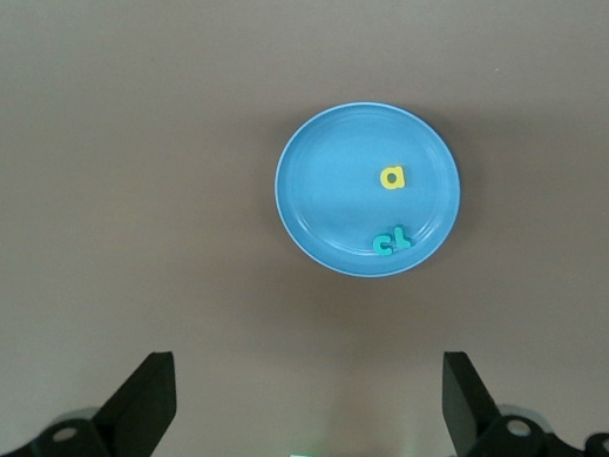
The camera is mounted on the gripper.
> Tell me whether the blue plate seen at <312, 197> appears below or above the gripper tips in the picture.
above
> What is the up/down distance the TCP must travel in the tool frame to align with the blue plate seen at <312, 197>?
up: 0.022 m
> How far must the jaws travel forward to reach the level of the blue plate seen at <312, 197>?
around 0.354 m
